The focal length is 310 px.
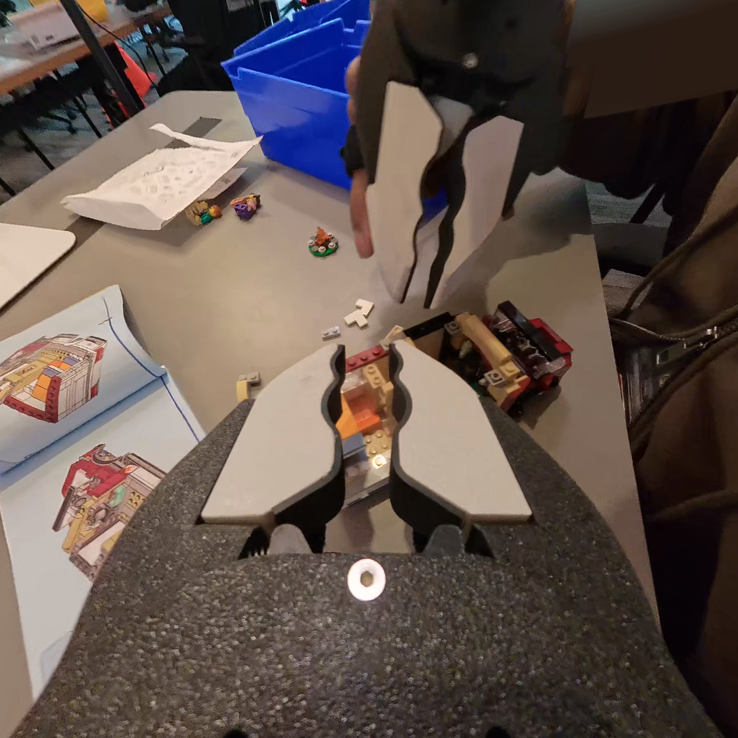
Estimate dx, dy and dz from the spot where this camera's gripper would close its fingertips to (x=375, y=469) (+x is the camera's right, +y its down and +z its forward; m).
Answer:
(0.005, 0.070, 0.041)

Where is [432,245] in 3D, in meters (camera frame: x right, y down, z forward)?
(0.068, -0.132, 0.331)

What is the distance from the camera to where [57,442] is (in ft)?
0.75

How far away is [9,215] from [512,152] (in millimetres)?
624

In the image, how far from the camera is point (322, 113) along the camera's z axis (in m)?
0.33

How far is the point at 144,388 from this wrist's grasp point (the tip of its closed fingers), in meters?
0.21

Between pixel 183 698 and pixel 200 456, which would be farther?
pixel 200 456

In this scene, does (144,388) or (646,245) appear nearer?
(144,388)

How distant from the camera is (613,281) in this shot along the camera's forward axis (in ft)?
4.32

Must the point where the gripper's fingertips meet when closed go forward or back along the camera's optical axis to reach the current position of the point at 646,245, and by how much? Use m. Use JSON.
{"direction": "forward", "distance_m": 0.263}

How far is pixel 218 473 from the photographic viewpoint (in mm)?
71

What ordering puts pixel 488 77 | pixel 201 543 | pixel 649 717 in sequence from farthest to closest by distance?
pixel 488 77 → pixel 201 543 → pixel 649 717

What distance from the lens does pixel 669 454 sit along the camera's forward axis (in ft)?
0.60

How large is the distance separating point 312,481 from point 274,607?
0.083 feet

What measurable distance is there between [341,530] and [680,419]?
0.694 feet

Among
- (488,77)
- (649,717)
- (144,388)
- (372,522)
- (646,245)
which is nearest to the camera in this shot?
(649,717)

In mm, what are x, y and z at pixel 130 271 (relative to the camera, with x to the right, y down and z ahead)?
(-259, -106, 337)

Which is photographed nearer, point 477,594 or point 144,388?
point 477,594

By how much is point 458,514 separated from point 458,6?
0.629 ft

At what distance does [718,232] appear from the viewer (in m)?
0.20

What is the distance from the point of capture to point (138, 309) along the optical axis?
0.30 metres

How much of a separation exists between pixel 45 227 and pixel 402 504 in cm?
57.1

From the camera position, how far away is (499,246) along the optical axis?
1.047ft

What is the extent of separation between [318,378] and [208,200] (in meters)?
0.42

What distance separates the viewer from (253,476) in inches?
2.78

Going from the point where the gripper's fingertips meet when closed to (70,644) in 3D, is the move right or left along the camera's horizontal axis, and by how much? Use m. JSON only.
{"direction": "left", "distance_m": 0.044}

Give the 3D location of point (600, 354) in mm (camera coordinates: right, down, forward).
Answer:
(182, -11, 243)
